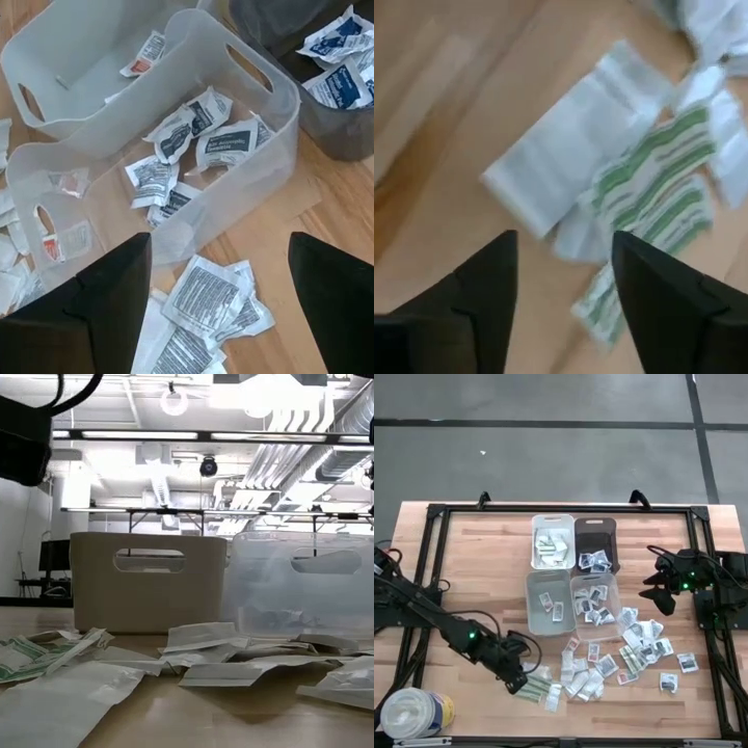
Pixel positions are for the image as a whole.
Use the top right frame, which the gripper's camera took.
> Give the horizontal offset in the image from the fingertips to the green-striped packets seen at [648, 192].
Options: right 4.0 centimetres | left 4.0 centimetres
right 4.0 centimetres
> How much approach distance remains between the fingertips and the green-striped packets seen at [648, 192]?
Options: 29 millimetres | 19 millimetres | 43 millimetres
43 millimetres
